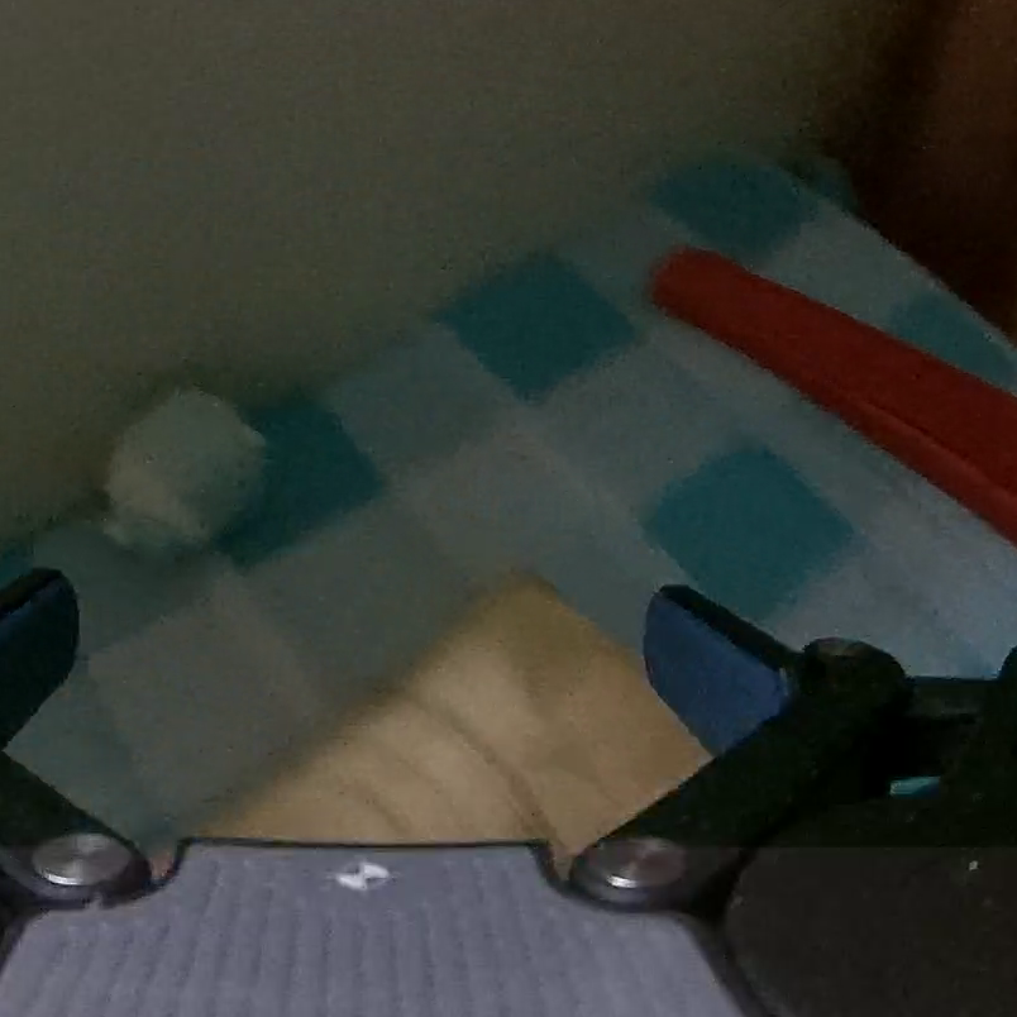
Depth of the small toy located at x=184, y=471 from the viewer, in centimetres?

26.2 cm.

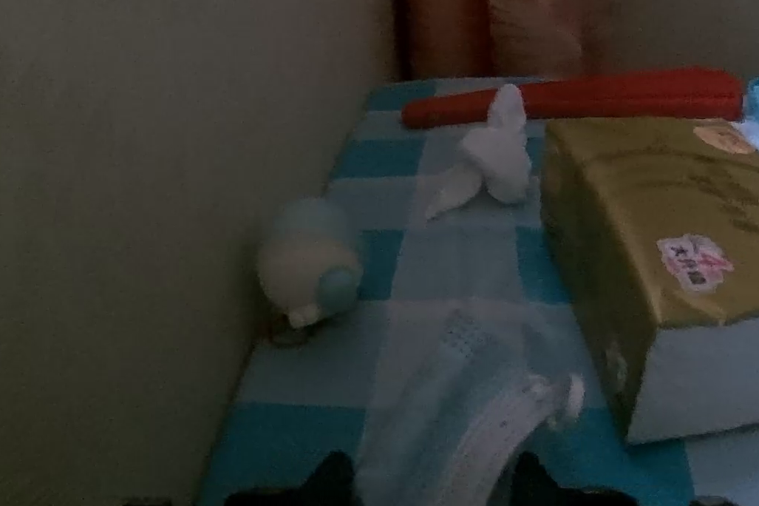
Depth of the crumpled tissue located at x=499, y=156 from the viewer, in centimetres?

26.7 cm.

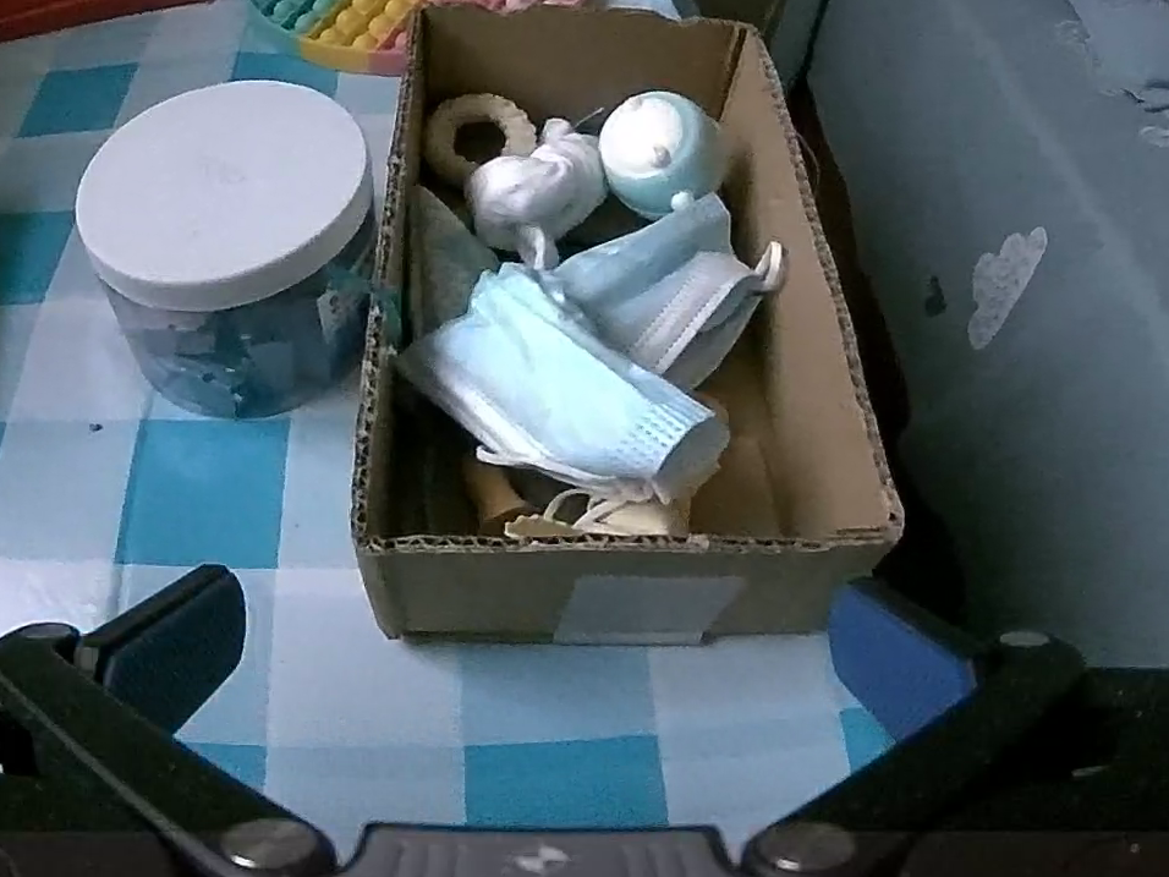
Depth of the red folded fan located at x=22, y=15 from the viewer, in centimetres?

42.3 cm.

